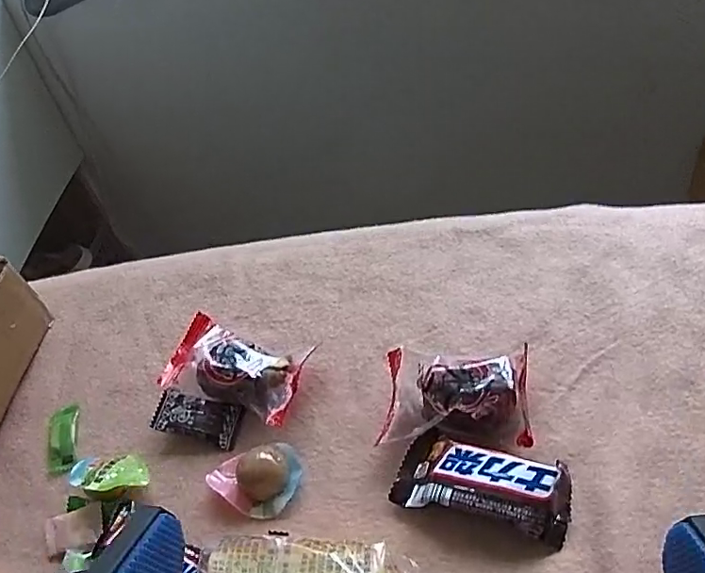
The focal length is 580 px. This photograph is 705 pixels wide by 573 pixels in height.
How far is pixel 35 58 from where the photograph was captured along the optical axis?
2.350 feet

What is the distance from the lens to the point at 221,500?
0.910ft

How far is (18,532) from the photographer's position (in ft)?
0.947

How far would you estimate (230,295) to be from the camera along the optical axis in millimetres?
371

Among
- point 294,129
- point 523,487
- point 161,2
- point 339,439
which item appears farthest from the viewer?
point 294,129

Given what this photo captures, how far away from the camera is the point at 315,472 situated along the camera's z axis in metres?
0.276

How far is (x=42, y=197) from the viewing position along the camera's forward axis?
0.762m

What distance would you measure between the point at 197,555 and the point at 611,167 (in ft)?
2.625

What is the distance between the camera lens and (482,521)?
0.785ft

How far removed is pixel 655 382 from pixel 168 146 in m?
0.774

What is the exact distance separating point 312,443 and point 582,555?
14.3 centimetres

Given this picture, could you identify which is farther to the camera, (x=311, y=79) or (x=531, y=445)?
(x=311, y=79)

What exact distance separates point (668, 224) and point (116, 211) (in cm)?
87.7

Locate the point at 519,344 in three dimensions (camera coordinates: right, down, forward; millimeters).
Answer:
(88, 30, 296)

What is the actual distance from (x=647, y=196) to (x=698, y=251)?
2.017ft

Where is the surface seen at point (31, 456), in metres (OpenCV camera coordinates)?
(-0.211, 0.102, 0.324)

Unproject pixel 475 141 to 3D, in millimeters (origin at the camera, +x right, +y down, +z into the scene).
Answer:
(172, -211, 808)

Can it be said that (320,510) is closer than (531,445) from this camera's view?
No

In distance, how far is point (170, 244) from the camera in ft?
3.298

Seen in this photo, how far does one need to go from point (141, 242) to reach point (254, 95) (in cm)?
38.4

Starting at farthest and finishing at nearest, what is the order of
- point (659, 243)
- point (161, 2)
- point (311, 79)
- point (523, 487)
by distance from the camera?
point (311, 79)
point (161, 2)
point (659, 243)
point (523, 487)

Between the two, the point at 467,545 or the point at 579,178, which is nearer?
the point at 467,545

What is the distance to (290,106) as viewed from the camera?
783 millimetres
